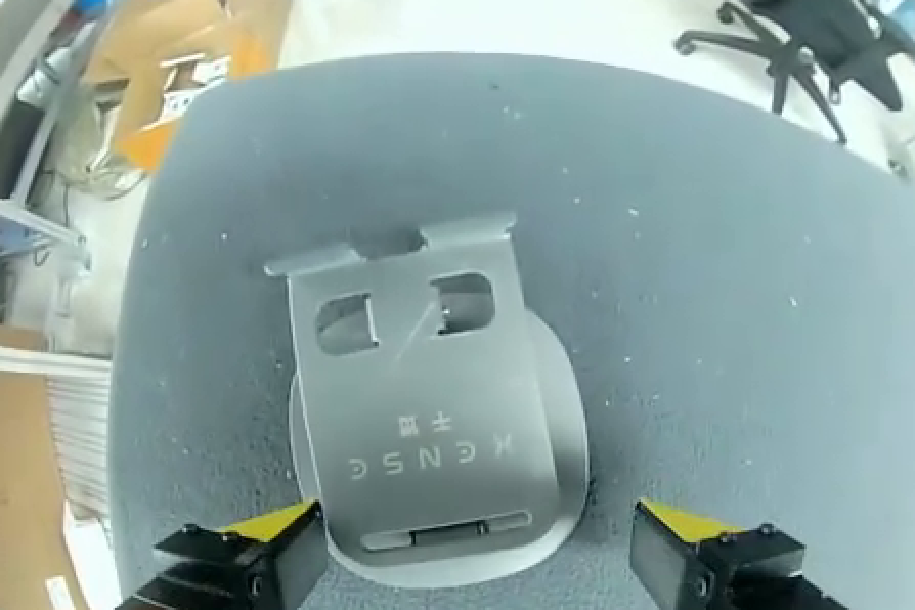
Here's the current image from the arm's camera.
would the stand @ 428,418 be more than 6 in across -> no
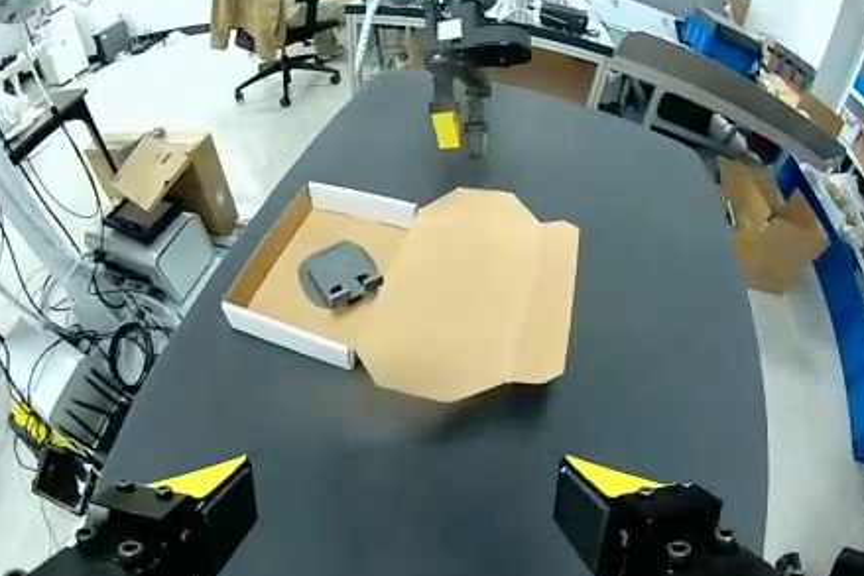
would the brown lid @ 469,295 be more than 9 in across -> no
